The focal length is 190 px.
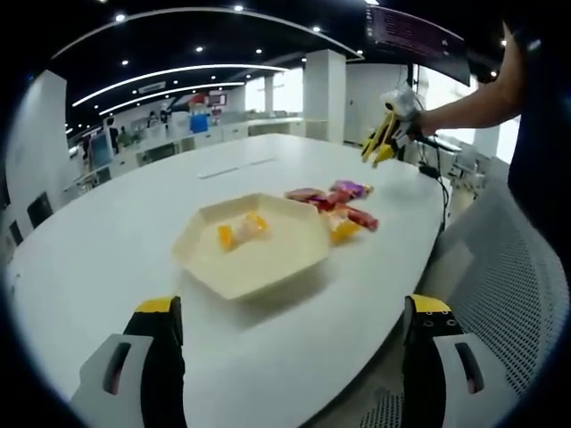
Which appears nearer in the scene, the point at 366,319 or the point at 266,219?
the point at 366,319

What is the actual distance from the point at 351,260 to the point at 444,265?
166 millimetres

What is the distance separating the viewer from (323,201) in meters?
0.357

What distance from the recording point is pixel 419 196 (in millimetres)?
419

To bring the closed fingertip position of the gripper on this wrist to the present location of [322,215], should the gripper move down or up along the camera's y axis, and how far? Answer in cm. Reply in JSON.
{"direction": "up", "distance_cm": 5.4}

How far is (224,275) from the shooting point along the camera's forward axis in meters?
0.210

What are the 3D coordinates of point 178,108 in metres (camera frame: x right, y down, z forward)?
(-3.642, -3.518, 4.519)

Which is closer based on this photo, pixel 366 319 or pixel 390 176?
pixel 366 319

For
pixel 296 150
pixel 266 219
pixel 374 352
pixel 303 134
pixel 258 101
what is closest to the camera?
pixel 374 352

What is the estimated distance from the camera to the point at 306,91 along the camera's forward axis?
3994 millimetres

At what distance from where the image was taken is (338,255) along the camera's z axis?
0.821 feet

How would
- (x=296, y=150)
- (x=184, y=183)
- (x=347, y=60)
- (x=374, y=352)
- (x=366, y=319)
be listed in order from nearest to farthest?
(x=374, y=352)
(x=366, y=319)
(x=184, y=183)
(x=296, y=150)
(x=347, y=60)

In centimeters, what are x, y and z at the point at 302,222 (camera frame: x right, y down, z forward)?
(1.8, 0.9, 30.4)

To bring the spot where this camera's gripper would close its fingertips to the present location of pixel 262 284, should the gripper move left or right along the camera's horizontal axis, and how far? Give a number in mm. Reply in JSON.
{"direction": "left", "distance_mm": 25}

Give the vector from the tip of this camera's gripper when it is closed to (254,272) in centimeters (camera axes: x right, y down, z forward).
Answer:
(-4.2, 1.7, 9.4)

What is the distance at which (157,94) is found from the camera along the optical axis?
389.5 cm

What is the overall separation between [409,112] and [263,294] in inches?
17.64

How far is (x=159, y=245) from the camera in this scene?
10.18 inches

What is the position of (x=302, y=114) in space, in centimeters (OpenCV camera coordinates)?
(27.7, -273.8, 449.3)

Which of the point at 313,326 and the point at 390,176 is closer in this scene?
the point at 313,326

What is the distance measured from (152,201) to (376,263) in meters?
0.532

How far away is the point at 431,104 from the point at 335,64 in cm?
241.8

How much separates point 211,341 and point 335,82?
4.889 metres

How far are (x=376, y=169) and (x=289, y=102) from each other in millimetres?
5341

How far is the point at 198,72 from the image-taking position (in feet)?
13.422

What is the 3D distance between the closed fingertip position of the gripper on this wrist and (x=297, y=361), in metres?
0.078

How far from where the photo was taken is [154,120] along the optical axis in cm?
421.3
